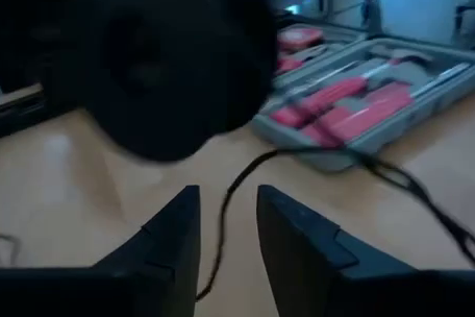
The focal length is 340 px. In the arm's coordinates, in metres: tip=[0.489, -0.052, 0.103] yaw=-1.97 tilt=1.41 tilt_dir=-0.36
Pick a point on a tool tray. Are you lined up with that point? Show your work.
Tool tray: pixel (407, 75)
Going straight down, the gripper lands at: (229, 199)
Offset right in the image ~ 0.173 m
Offset up in the image ~ 0.218 m
Image right, in the arm's axes = (cos(yaw), sin(yaw)) = (cos(-1.97), sin(-1.97)) = (-0.389, -0.921)
Image up, in the arm's axes = (-sin(yaw), cos(yaw)) = (0.921, -0.389)
Move = offset right * image right + offset up * image up = 0.173 * (-0.389, -0.921) + 0.218 * (0.921, -0.389) = (0.133, -0.244) m
New position = tip + move = (0.489, -0.052) + (0.133, -0.244) = (0.622, -0.296) m
Distance to move = sqrt(0.133**2 + (-0.244)**2) = 0.278 m
Lined up (within 0.02 m)? 0.278 >= 0.02, so no
